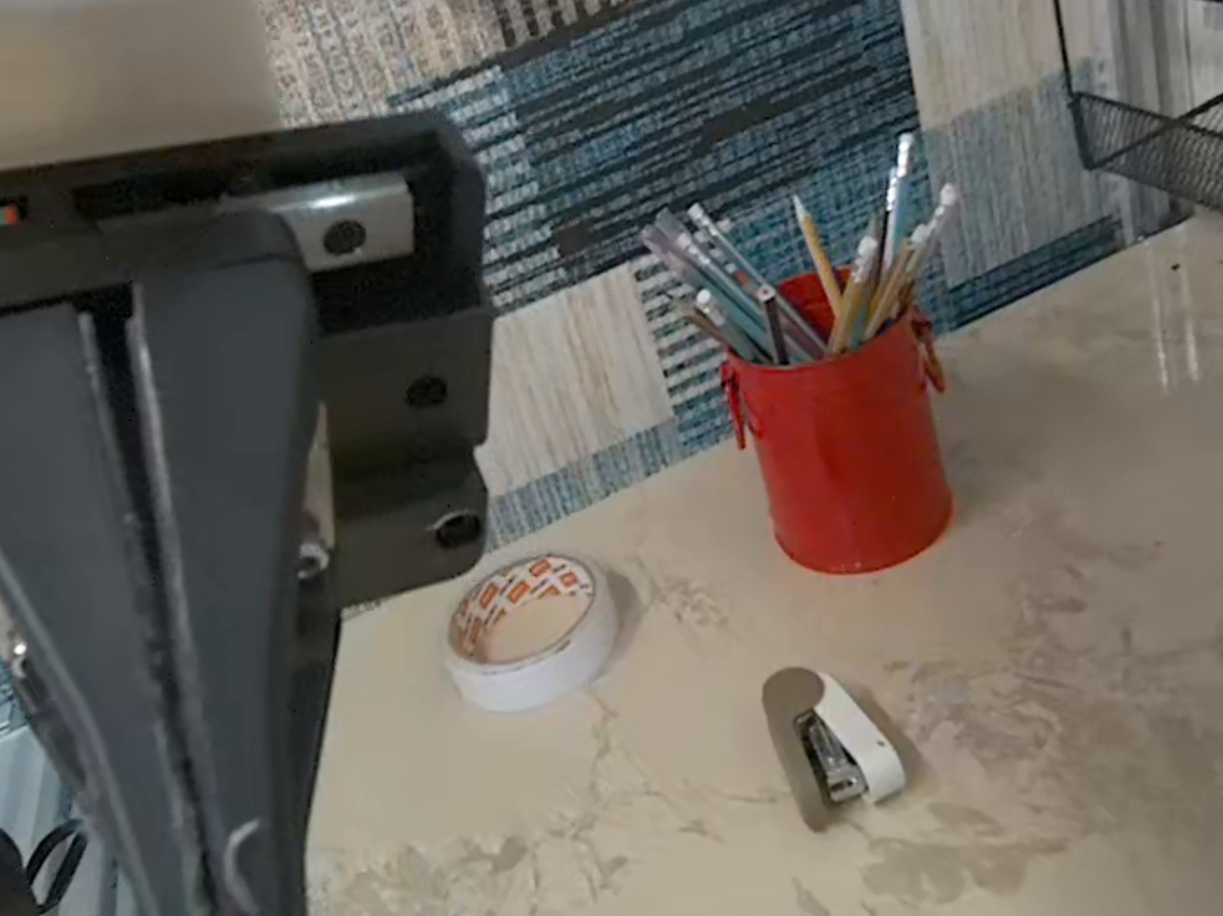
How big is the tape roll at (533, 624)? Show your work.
Actual span ≈ 9.0 cm
Opposite edges: (447, 660), (615, 604)
Span in the image = √((615 - 447)² + (660 - 604)²) = 177 px
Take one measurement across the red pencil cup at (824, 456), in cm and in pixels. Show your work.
Actual span ≈ 8.3 cm
Opposite edges: (763, 473), (933, 428)
Span in the image = √((933 - 763)² + (473 - 428)²) = 176 px
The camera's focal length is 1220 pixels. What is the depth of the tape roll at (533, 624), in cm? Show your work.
Depth = focal length · actual span / span in the image = 1220 · 9.0 / 177 = 62.0 cm
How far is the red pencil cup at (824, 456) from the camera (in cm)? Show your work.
Depth = focal length · actual span / span in the image = 1220 · 8.3 / 176 = 57.5 cm
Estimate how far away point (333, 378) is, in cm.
16.7
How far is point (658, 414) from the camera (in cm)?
80.7
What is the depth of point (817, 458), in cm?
58.4
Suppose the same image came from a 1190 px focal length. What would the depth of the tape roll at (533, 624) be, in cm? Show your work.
Depth = focal length · actual span / span in the image = 1190 · 9.0 / 177 = 60.5 cm
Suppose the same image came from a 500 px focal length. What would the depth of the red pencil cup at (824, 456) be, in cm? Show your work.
Depth = focal length · actual span / span in the image = 500 · 8.3 / 176 = 23.6 cm
